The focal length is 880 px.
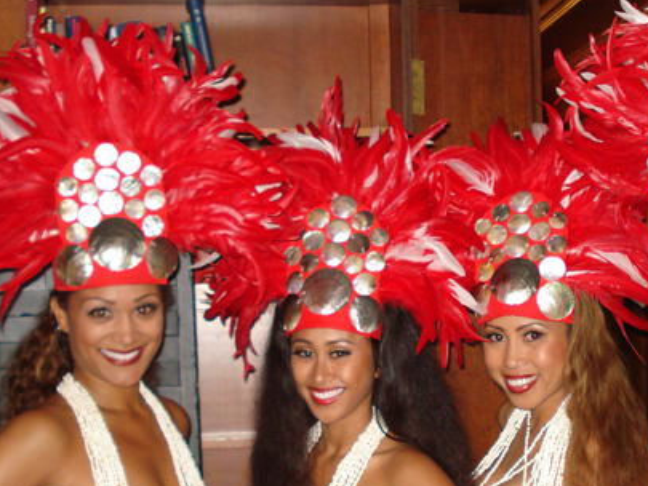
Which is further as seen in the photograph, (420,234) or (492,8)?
(492,8)

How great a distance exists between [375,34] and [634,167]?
1.55 meters

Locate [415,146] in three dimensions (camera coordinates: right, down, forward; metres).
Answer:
(0.21, -0.22, 2.03)

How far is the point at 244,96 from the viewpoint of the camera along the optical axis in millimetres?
3268

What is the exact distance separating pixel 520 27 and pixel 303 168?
1523 mm

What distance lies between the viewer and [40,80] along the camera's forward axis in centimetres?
183

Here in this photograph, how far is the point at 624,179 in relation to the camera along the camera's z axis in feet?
6.24

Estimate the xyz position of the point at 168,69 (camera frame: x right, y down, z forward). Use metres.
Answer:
(-0.32, -0.36, 1.91)

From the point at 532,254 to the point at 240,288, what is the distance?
2.23 feet

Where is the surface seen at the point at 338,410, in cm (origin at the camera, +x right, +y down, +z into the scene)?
(3, 36, 187)

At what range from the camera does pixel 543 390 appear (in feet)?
6.41

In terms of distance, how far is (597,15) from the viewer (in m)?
3.60

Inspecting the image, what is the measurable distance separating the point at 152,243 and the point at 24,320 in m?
0.92

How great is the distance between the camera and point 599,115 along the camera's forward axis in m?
1.92

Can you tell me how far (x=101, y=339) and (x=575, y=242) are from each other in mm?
1077

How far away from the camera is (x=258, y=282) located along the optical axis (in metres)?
1.90

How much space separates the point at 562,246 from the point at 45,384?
1197 millimetres

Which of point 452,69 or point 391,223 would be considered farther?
point 452,69

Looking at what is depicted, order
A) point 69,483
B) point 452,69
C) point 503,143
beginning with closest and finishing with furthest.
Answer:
point 69,483 < point 503,143 < point 452,69

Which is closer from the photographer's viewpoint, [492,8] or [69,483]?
[69,483]

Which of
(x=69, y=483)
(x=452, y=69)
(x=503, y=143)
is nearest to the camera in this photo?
(x=69, y=483)

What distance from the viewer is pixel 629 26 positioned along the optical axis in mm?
1888

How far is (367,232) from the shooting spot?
194cm
